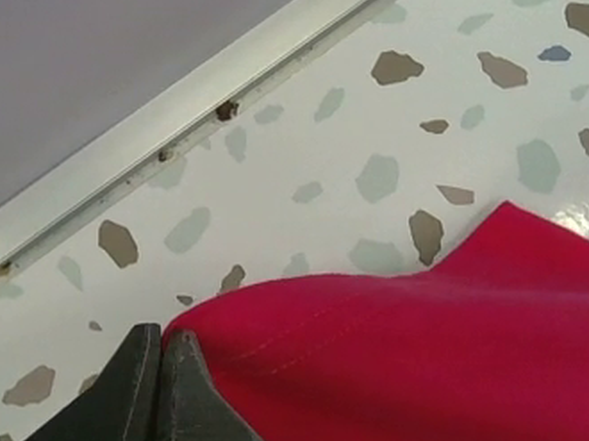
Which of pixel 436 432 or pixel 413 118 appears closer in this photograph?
pixel 436 432

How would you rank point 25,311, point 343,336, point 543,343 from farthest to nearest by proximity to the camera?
point 25,311 > point 543,343 > point 343,336

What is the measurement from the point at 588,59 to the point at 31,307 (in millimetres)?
233

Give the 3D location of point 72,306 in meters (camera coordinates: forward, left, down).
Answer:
(0.250, 0.083, 0.032)

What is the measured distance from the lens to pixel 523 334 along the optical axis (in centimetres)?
22.5

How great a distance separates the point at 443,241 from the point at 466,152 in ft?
0.120

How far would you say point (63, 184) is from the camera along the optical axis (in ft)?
0.873

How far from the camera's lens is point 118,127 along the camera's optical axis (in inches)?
10.77

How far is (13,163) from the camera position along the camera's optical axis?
256mm

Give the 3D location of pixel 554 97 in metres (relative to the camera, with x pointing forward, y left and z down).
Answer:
(0.279, -0.098, -0.047)

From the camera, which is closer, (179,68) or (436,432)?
(436,432)

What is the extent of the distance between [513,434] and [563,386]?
22 millimetres

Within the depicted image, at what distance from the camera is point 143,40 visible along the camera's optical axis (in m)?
0.253

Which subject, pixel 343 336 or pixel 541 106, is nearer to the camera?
pixel 343 336

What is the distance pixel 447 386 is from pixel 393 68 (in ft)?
0.423

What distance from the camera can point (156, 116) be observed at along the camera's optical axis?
0.275m

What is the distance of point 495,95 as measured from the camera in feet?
0.915

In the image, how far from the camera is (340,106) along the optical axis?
0.277 metres

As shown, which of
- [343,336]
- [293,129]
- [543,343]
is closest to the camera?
[343,336]

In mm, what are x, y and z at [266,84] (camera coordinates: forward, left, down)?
(280, 12, -54)

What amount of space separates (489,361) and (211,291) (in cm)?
9.7

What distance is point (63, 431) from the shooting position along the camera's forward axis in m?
0.086

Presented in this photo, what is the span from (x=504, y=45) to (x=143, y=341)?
212 mm
